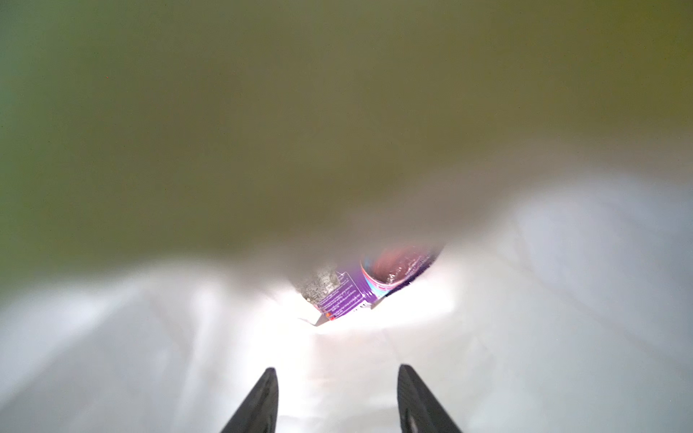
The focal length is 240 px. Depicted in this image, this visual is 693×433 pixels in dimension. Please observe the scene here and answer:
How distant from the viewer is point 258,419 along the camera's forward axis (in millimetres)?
69

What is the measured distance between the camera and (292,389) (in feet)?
0.630

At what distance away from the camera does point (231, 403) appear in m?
0.166

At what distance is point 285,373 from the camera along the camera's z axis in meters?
0.194

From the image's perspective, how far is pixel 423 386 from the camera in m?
0.078
